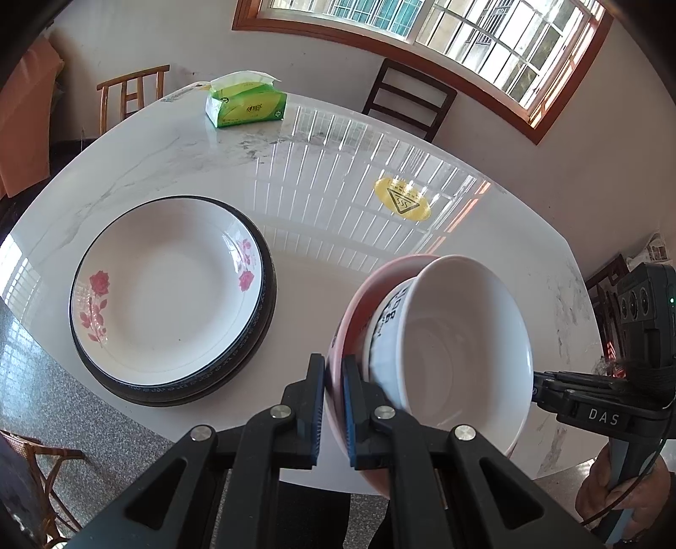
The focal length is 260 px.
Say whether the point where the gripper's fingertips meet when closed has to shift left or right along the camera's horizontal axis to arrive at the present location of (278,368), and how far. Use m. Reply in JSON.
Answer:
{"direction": "left", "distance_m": 0.044}

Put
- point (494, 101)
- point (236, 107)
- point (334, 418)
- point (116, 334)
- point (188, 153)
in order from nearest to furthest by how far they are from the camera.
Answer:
point (334, 418), point (116, 334), point (188, 153), point (236, 107), point (494, 101)

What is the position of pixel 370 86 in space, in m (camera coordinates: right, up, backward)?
(0.158, 0.869, -0.837)

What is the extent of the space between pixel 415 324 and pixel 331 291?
11.3cm

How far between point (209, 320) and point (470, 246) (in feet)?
1.216

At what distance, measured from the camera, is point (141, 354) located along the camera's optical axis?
158 mm

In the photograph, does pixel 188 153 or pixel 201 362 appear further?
pixel 188 153

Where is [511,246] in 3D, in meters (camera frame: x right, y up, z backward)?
(0.350, 0.089, -0.416)

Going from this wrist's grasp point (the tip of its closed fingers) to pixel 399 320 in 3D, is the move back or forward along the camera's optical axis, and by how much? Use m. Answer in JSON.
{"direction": "back", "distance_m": 0.032}

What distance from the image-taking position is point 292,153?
14.06 inches

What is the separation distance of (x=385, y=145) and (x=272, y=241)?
36.1cm

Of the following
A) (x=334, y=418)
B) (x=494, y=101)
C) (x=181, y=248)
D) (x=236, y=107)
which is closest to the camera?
(x=334, y=418)

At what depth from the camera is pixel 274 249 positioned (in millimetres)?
257

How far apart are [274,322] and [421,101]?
113.7cm

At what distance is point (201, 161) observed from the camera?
299mm

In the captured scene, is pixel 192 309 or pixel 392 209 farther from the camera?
pixel 392 209

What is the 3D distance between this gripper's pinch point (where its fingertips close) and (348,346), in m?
0.018

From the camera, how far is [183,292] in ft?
0.637

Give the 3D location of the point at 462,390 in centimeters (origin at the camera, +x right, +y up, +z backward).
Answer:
(8.6, -6.6, -15.0)

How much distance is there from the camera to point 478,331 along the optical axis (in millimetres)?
153

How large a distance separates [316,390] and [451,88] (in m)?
1.235

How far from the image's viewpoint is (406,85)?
31.69 inches

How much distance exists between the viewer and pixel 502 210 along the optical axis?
0.488 metres

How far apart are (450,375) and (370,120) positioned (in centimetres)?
59.4

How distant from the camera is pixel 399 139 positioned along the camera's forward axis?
0.506 meters

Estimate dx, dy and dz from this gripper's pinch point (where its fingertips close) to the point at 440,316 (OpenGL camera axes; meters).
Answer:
(0.069, 0.019, -0.025)

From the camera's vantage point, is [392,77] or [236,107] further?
[392,77]
